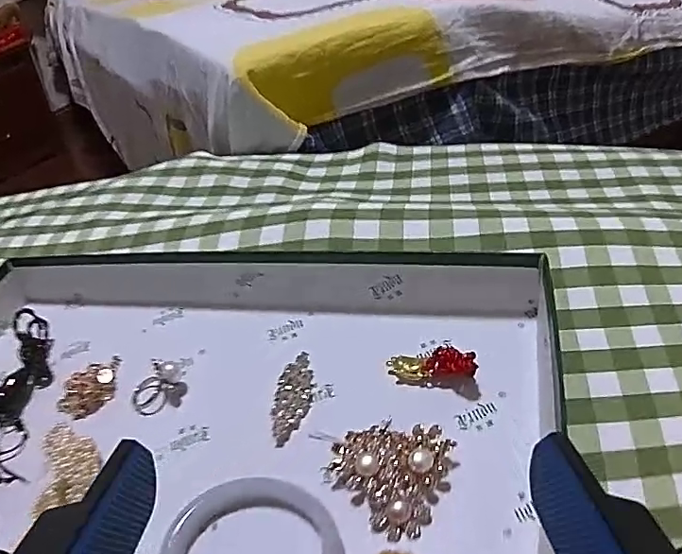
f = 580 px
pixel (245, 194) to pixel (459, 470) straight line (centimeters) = 29.2
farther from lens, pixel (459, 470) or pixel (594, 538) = pixel (459, 470)
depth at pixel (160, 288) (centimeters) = 32.1
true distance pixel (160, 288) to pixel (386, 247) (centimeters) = 13.2
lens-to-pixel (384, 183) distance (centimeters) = 44.0
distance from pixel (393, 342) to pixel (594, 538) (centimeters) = 19.1
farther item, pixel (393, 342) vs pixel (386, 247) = pixel (386, 247)
